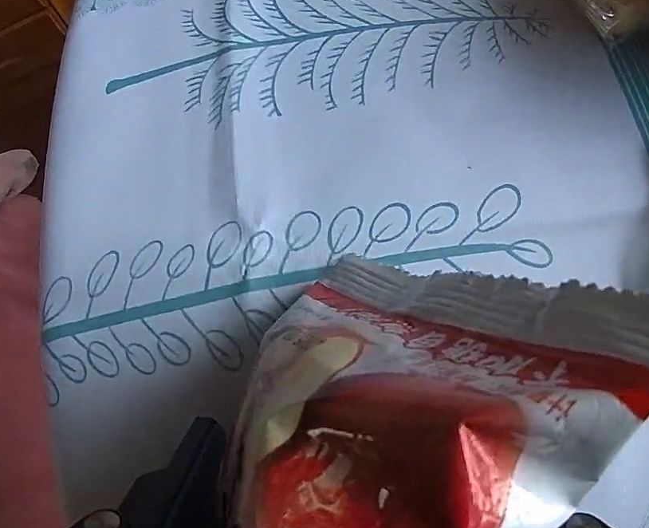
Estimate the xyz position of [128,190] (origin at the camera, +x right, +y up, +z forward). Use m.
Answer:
(-0.061, 0.024, 0.145)

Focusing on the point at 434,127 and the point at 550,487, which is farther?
the point at 434,127

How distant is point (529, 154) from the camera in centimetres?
13.9

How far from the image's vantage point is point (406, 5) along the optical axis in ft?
0.515

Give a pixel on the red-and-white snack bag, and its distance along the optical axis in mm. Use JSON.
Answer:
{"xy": [419, 443], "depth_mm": 57}

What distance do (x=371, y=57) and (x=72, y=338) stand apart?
12.9 centimetres

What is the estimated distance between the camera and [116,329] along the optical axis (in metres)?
0.134

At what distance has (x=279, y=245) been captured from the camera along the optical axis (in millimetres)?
136

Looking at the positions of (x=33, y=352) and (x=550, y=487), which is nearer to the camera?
(x=550, y=487)

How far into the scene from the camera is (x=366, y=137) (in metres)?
0.143

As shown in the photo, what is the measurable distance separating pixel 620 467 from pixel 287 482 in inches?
4.24

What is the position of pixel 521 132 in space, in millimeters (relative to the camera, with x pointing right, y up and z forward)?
(60, 42, 141)

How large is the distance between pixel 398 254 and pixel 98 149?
103mm

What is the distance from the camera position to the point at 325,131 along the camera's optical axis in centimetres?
14.5

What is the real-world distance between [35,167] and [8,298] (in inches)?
5.84

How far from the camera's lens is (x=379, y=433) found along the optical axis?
0.199ft

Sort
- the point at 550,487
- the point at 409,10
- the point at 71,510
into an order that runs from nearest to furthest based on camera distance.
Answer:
1. the point at 550,487
2. the point at 71,510
3. the point at 409,10

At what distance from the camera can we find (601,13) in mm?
134
